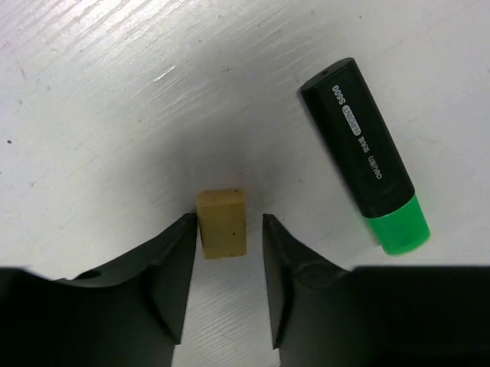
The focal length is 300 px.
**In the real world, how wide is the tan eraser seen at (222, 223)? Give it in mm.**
Around 21 millimeters, I'd say.

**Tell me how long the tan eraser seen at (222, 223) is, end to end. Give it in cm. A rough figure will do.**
I'd put the tan eraser seen at (222, 223) at 3 centimeters.

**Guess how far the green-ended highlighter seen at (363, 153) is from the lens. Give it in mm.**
I'd say 129 millimeters.

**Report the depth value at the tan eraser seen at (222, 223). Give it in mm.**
I'd estimate 136 millimeters.

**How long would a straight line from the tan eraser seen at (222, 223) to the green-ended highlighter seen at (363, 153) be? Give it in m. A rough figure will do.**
It's about 0.07 meters.

